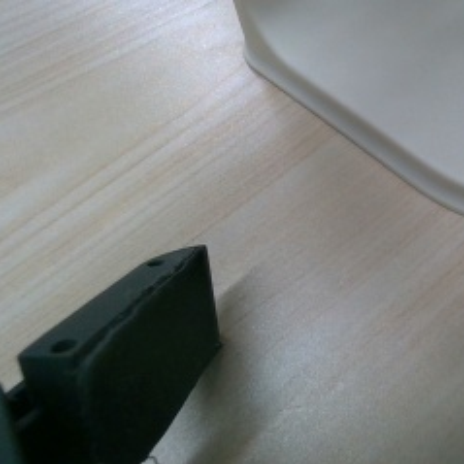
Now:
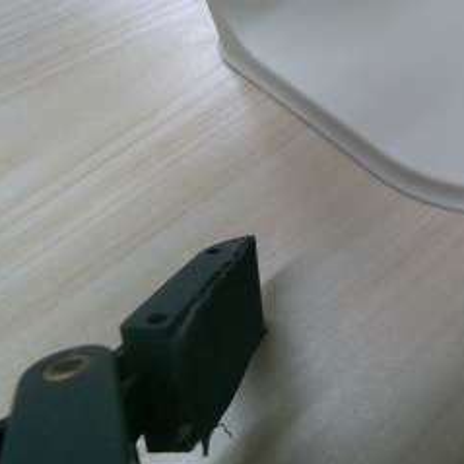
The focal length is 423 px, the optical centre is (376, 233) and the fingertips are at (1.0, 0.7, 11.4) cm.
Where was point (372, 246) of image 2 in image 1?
[409, 265]
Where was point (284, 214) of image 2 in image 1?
[311, 231]
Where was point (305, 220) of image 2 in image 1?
[334, 237]
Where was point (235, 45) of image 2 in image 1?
[261, 46]
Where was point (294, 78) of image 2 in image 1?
[322, 81]
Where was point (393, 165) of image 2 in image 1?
[430, 175]
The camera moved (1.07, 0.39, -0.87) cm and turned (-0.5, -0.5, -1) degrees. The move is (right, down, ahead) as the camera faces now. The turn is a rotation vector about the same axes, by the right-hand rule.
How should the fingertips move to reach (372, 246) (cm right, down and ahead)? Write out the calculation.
Match in image 1: (409, 265)
Lens distortion: small
Corrected for the turn = (409, 265) rotated by (0.5, 0.5, 1) degrees = (412, 262)
Disparity in x = 412 − 372 = 40 px
Pixels from centre = 412 − 376 = 36 px
Depth = (focal length × move right − pixels from centre × move ahead) ÷ disparity = (423 × 1.07 − 36 × (-0.87)) ÷ 40 = (452.61 − (-31.32)) ÷ 40 = 483.93 ÷ 40 = 12.1 cm
Right of the camera = (x − centre x) × depth ÷ focal length = (372 − 376) × 12.1 ÷ 423 = -0.1 cm
Down from the camera = (y − centre y) × depth ÷ focal length = (246 − 233) × 12.1 ÷ 423 = 0.4 cm
Offset = (right, down, depth) − fingertips = (-0.1, 0.4, 12.1) − (1.0, 0.7, 11.4) = (-1.1, -0.3, 0.7) cm
Would the fingertips close on that exact spot? maybe
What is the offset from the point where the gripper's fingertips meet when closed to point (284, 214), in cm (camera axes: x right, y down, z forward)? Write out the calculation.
Match in image 1: (311, 231)
Lens distortion: small
Corrected for the turn = (311, 231) rotated by (0.5, 0.5, 1) degrees = (315, 226)
Disparity in x = 315 − 284 = 31 px
Pixels from centre = 315 − 376 = -61 px
Depth = (focal length × move right − pixels from centre × move ahead) ÷ disparity = (423 × 1.07 − (-61) × (-0.87)) ÷ 31 = (452.61 − 53.07) ÷ 31 = 399.54 ÷ 31 = 12.9 cm
Right of the camera = (x − centre x) × depth ÷ focal length = (284 − 376) × 12.9 ÷ 423 = -2.8 cm
Down from the camera = (y − centre y) × depth ÷ focal length = (214 − 233) × 12.9 ÷ 423 = -0.6 cm
Offset = (right, down, depth) − fingertips = (-2.8, -0.6, 12.9) − (1.0, 0.7, 11.4) = (-3.8, -1.3, 1.5) cm
Would the fingertips close on that exact spot? no
